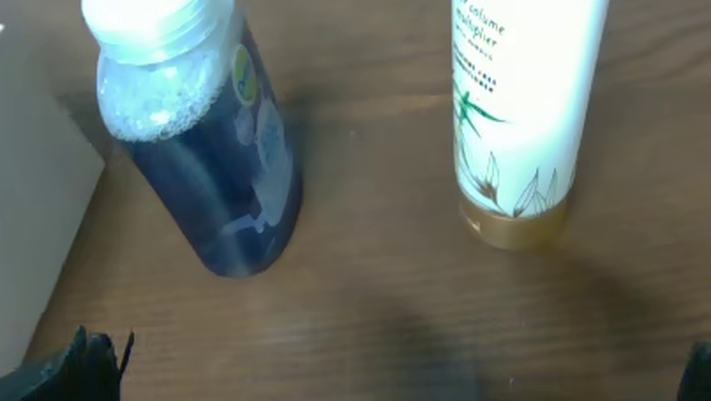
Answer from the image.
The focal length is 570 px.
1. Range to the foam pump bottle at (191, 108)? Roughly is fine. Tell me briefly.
It's about 195 millimetres away.
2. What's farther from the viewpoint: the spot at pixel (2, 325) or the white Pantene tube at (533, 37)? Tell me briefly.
The spot at pixel (2, 325) is further away.
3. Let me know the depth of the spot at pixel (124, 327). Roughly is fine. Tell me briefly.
That's 257 millimetres.
